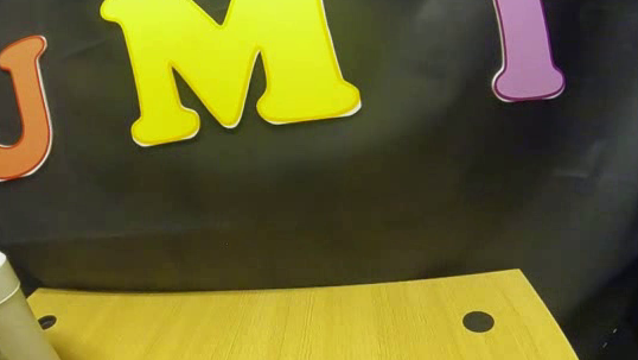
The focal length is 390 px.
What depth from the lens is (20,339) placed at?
31.2cm

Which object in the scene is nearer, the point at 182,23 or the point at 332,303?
the point at 182,23

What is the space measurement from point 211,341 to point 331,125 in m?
0.44

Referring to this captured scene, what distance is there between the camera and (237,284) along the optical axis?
27.21 inches

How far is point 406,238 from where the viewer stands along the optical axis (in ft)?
2.16

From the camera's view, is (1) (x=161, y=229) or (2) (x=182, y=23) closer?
(2) (x=182, y=23)

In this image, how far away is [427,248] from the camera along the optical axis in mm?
669

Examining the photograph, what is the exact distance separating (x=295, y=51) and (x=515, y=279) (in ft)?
2.00

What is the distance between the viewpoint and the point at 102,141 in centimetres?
57.5

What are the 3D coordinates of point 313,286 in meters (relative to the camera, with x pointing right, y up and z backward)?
(-0.005, -0.229, -0.708)

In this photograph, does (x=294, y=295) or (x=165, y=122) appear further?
(x=294, y=295)

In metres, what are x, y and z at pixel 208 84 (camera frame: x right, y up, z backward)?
(-0.160, 0.168, -0.551)

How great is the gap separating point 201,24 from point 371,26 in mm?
253

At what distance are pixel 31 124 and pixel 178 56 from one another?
0.33 metres

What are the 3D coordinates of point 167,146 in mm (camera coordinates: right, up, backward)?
(-240, 66, -581)

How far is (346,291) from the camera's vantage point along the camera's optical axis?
2.270ft

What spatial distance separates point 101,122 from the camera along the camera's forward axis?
0.57 m

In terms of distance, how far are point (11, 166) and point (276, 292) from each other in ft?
2.00

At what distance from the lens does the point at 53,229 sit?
0.62m

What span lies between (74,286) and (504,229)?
0.91 metres

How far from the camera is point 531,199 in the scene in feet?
2.06
